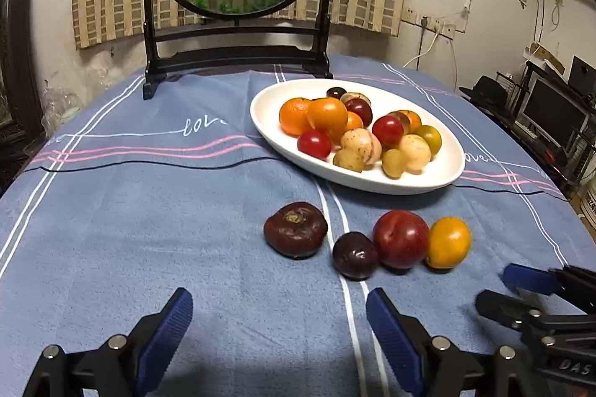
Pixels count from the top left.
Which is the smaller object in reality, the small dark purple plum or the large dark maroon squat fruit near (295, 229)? the small dark purple plum
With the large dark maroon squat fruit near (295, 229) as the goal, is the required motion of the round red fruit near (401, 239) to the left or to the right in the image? left
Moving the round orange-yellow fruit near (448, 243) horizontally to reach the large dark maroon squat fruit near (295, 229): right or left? left
